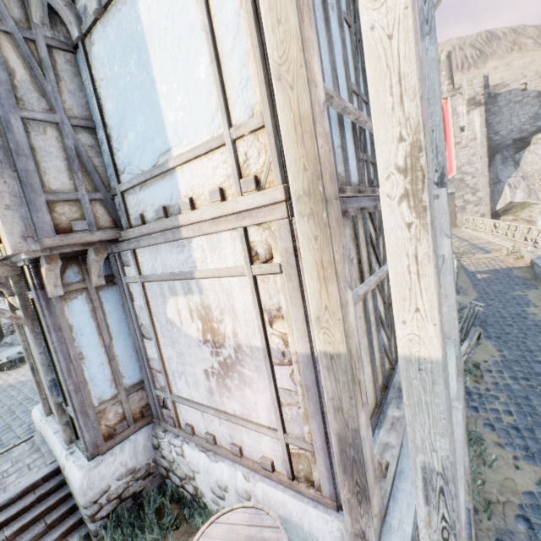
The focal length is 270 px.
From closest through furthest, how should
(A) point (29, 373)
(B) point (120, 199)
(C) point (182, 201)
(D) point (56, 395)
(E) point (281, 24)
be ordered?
(E) point (281, 24) < (C) point (182, 201) < (B) point (120, 199) < (D) point (56, 395) < (A) point (29, 373)

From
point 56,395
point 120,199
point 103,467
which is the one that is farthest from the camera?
point 56,395

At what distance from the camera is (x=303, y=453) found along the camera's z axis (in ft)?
9.09

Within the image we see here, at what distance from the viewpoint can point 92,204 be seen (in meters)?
3.48

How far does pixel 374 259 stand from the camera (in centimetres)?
411

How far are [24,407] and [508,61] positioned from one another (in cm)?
10048

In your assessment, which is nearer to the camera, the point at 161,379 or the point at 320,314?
the point at 320,314

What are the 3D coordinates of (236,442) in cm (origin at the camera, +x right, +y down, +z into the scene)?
(-43, 215, 338)

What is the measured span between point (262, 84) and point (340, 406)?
2573 mm

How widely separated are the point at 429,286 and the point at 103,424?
15.4 ft

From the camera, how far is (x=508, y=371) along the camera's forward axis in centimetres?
798

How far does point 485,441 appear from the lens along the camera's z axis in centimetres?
637

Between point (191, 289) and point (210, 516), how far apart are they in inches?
125

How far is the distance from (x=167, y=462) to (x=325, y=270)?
4164 mm

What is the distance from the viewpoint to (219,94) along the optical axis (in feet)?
7.55

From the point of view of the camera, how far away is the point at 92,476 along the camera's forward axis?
3.71 m

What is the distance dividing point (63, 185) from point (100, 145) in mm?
739

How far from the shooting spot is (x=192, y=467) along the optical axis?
3738mm

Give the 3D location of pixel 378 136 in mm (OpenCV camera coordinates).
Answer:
(628, -781, 1576)

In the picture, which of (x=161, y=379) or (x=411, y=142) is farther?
(x=161, y=379)

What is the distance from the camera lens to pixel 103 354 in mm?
4031

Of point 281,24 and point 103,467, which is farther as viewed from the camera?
point 103,467

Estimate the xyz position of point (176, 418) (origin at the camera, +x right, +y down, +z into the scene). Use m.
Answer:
(-1.41, 2.21, 4.04)
